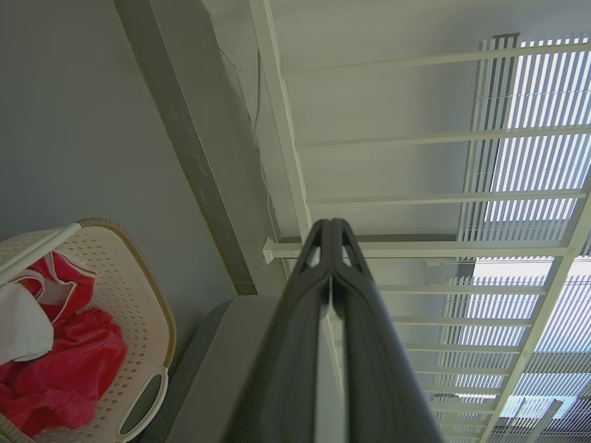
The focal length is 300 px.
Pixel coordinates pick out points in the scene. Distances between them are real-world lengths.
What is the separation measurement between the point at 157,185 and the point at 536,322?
4.348ft

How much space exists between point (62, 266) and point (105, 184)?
0.592 feet

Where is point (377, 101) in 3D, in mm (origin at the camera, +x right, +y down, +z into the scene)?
(249, -365, 889)

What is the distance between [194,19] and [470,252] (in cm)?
100.0

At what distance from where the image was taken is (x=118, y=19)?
56.6 centimetres

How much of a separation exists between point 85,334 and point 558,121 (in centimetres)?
108.0

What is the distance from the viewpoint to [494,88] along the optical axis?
2.345ft

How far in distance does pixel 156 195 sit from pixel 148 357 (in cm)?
32.7

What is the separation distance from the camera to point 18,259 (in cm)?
28.6

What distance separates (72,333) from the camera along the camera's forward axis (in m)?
0.421

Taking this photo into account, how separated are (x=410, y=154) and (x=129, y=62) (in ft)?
2.504

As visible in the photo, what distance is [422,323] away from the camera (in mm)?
1188

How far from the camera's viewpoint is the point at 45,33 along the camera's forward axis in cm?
44.2

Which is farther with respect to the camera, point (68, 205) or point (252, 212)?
point (252, 212)

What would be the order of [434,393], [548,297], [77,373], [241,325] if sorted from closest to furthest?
[77,373] < [241,325] < [548,297] < [434,393]

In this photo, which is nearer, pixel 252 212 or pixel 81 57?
pixel 81 57

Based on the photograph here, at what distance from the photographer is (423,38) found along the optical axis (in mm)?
736

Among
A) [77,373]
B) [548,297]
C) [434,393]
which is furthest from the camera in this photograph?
[434,393]

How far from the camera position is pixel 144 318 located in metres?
0.504

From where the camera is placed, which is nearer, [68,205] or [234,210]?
[68,205]

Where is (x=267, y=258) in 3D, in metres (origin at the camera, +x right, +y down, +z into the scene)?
(-0.097, 0.128, 1.070)

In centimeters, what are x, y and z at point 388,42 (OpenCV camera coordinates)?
(24.3, -47.4, 75.8)

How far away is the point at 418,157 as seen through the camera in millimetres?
915
